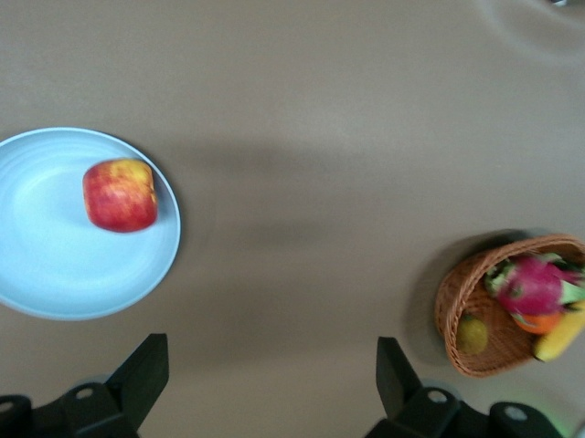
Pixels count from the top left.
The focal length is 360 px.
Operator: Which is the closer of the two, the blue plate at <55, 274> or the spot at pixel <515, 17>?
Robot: The blue plate at <55, 274>.
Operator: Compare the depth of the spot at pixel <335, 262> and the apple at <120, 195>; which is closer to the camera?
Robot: The apple at <120, 195>.
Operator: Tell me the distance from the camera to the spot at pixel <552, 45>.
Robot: 57.2 cm.
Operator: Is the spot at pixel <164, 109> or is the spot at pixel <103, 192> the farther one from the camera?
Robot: The spot at pixel <164, 109>.
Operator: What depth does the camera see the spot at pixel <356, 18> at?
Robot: 44.0 cm.
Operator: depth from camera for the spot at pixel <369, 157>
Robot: 49.4 cm.
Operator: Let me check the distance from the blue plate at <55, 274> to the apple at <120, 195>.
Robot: 13.3 cm.
